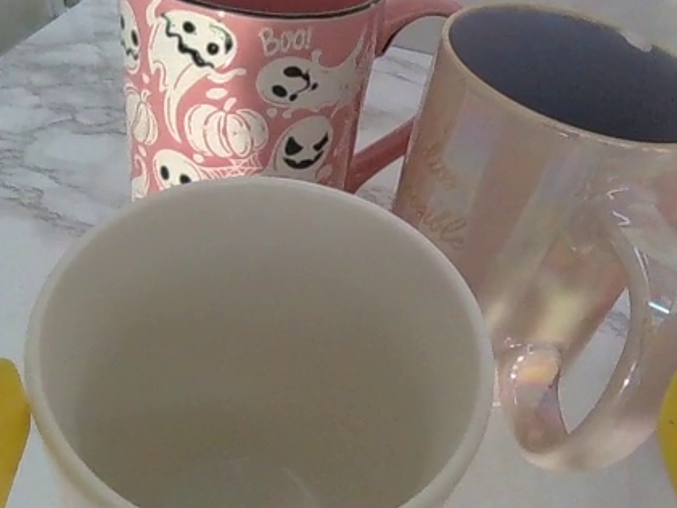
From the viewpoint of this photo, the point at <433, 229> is twenty centimetres away.
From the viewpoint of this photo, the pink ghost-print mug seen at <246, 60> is eighteen centimetres away.
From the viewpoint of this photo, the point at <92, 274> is eleven centimetres away.
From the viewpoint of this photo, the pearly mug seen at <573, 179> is sixteen centimetres away.
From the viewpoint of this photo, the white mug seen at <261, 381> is sixteen centimetres away.
